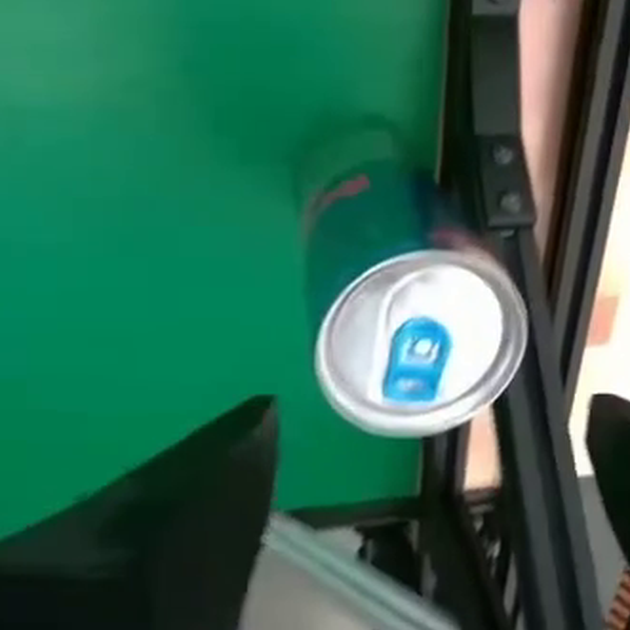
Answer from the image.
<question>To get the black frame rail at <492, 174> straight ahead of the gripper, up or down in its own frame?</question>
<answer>Up.</answer>
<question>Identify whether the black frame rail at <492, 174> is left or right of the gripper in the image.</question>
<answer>Right.</answer>
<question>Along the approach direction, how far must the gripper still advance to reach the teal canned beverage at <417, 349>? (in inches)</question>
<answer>About 1.7 inches.</answer>
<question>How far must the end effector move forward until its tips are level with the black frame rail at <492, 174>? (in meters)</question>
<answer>About 0.124 meters.</answer>
